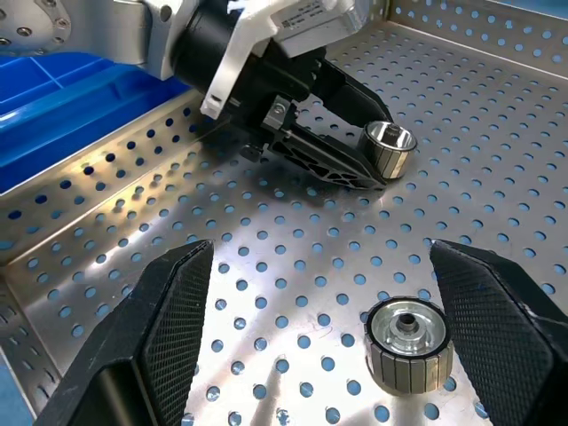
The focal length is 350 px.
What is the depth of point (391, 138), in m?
0.22
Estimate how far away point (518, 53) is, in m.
0.29
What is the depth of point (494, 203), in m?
0.21
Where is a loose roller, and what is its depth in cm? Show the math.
Position in the image: (409, 354)
Edge pixels: (407, 298), (411, 393)
Size in the image = √((411 - 407)² + (393 - 298)²) = 95 px
True size ≈ 4.0 cm
Distance = focal length · true size / size in the image = 350 · 4.0 / 95 = 14.7 cm
